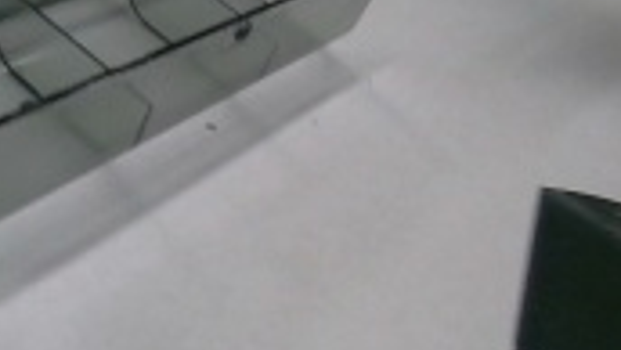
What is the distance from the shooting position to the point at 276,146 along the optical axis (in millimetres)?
252

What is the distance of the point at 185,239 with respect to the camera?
0.207m

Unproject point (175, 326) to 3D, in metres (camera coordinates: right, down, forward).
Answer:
(-0.033, 0.036, 0.185)

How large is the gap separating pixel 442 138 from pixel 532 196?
3.7 centimetres

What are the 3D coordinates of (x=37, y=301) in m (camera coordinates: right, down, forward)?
(-0.063, 0.029, 0.173)

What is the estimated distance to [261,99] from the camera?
0.873 ft

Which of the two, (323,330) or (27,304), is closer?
(27,304)

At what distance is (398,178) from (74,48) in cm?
11.3

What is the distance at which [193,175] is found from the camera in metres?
0.225

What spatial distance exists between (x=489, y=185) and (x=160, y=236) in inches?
5.11

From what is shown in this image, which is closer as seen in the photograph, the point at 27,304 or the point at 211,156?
the point at 27,304

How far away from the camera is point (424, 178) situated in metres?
0.273

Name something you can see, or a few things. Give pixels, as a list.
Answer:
- clear grey compartment box [9, 9]

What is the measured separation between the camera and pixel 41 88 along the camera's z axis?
0.221m

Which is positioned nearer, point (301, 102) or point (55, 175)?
point (55, 175)

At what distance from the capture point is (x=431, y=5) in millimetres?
369

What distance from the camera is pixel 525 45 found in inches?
14.87

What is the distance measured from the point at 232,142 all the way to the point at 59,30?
0.211ft
